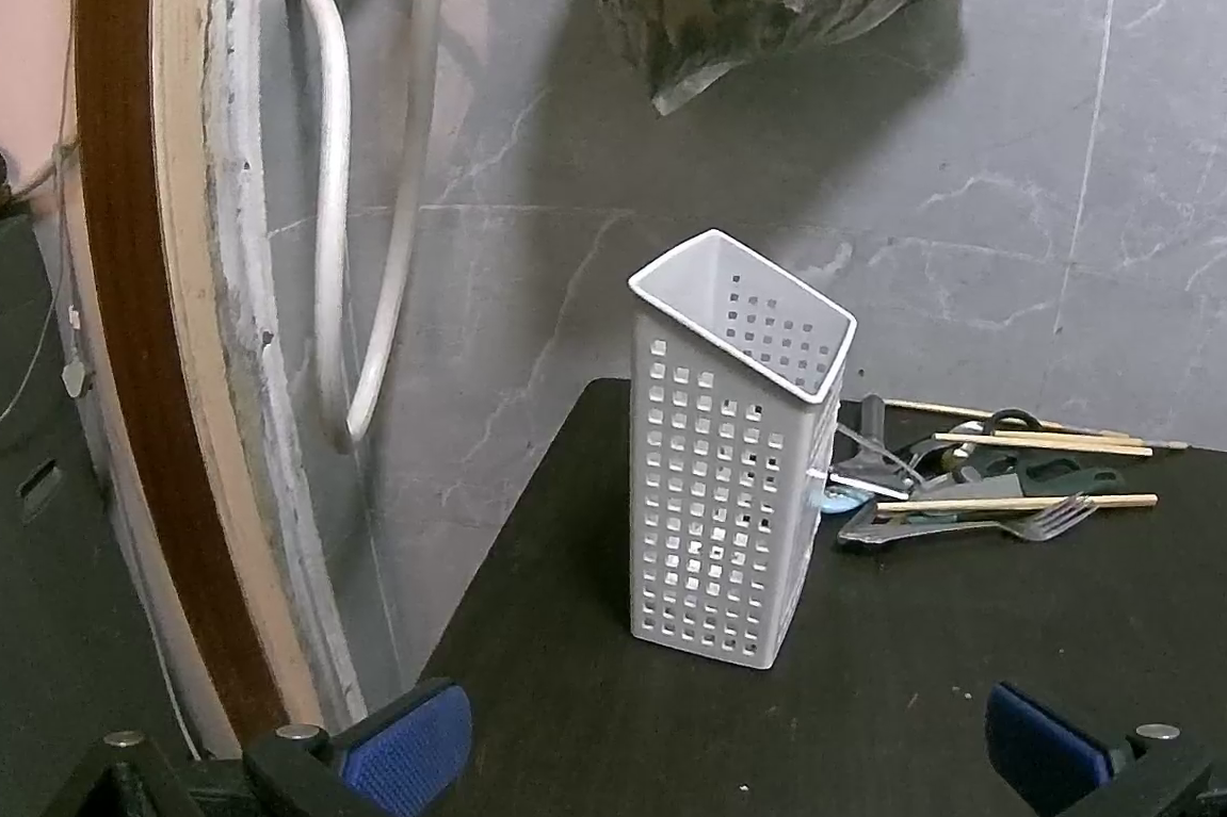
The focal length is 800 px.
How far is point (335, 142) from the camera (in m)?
0.414
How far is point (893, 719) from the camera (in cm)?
34.5
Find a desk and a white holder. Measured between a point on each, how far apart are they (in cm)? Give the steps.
Desk: at (934, 718), depth ≈ 34.5 cm
White holder: at (732, 463), depth ≈ 31.5 cm
Gap in the image plane ≈ 14.7 cm
Depth gap = 34.5 - 31.5 = 3.0 cm
Total distance = sqrt(gap in the image plane^2 + depth gap^2) = sqrt(14.7^2 + 3.0^2) = 15.0 cm
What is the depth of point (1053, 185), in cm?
54.6
